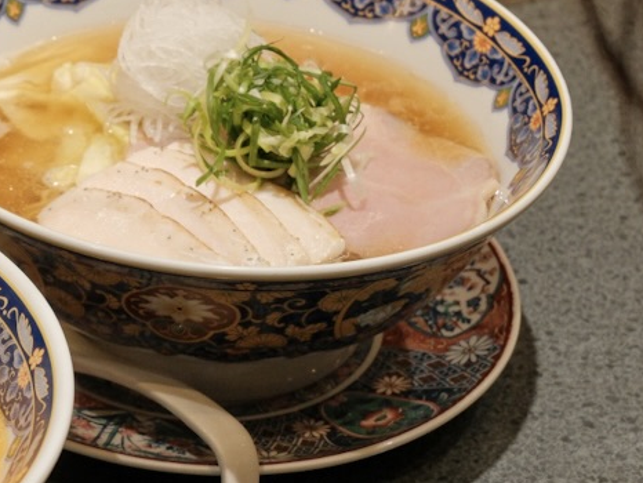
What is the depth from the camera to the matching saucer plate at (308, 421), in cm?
105.4
